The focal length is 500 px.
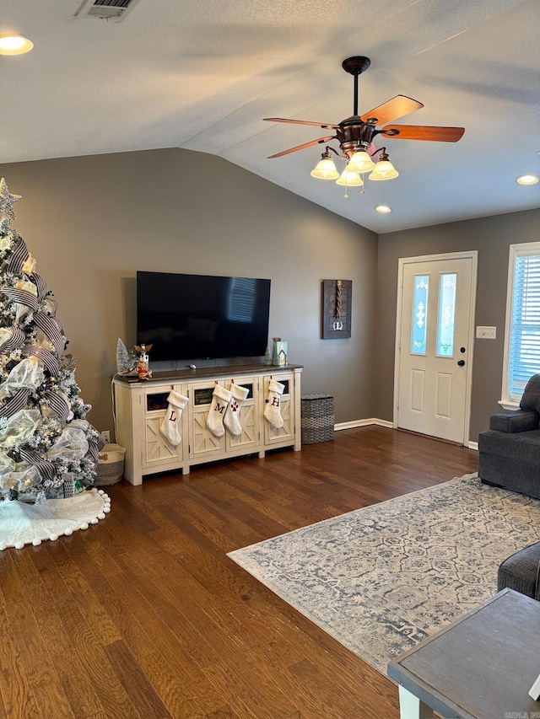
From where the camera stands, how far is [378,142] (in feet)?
12.7

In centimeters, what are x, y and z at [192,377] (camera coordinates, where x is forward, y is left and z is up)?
(436, 68, -16)

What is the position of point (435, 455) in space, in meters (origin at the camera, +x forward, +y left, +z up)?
(5.06, -1.69, -0.98)

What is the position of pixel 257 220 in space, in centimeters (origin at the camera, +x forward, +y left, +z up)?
(522, 13, 146)

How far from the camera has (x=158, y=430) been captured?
4.23 metres

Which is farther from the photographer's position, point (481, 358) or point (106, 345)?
point (481, 358)

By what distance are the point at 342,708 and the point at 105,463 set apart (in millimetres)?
2753

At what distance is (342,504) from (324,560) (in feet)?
2.84

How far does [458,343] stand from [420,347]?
51 cm

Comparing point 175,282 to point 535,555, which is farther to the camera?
point 175,282

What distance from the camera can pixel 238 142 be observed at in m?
4.44

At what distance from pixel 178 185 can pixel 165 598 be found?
3.58 meters

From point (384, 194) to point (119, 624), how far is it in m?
4.35

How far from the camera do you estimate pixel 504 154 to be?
381cm

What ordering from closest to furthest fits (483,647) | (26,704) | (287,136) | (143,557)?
(483,647), (26,704), (143,557), (287,136)

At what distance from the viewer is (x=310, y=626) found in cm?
232

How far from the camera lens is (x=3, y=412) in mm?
3027

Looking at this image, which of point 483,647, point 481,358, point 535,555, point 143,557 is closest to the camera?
point 483,647

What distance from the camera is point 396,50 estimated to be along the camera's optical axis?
2732 millimetres

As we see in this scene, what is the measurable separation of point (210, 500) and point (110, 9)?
10.2ft

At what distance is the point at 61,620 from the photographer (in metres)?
2.35

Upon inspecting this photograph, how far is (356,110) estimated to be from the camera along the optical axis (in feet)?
9.18

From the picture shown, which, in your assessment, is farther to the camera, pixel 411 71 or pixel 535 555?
pixel 411 71
